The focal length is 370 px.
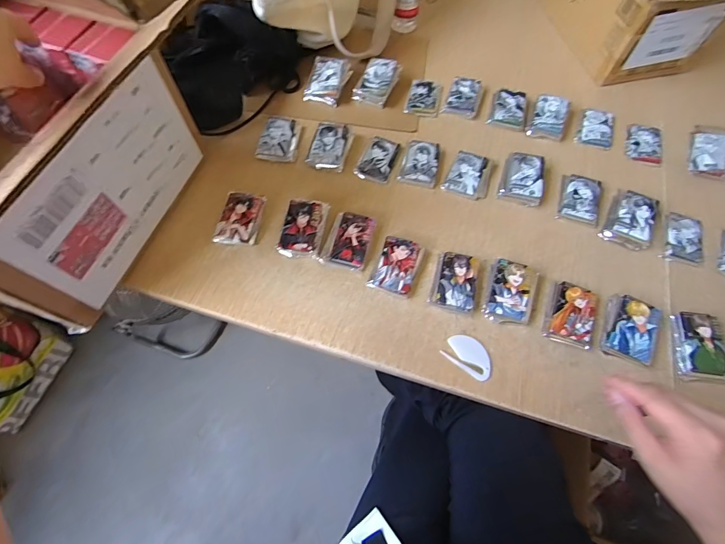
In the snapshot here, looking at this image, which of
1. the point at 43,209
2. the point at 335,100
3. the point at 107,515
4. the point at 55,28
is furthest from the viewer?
the point at 107,515

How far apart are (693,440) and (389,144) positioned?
555 millimetres

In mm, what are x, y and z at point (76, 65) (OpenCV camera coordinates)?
(-348, -252, 459)

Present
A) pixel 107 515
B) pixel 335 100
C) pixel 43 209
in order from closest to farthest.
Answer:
pixel 43 209, pixel 335 100, pixel 107 515

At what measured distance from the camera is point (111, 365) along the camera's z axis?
109.9cm

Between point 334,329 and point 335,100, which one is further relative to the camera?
point 335,100

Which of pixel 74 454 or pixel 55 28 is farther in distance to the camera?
pixel 74 454

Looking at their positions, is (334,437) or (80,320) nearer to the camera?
(80,320)

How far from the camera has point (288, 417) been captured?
1.105m

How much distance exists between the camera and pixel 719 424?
303 millimetres

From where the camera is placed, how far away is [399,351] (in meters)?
0.510

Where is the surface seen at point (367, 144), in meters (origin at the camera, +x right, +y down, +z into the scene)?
(0.010, -0.225, 0.646)

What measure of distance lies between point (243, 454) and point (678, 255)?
3.693 feet

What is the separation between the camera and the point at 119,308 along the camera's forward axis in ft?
3.056

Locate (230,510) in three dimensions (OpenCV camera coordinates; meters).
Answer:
(-0.360, 0.653, 1.013)

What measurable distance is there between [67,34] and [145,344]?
88.3 centimetres

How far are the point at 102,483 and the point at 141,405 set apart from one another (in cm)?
20.2

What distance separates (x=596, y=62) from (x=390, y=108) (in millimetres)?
429

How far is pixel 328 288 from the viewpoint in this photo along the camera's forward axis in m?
0.546

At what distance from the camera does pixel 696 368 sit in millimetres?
498

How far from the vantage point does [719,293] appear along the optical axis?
1.910 feet

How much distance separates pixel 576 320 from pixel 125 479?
3.848 ft

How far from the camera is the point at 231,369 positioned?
3.645 ft
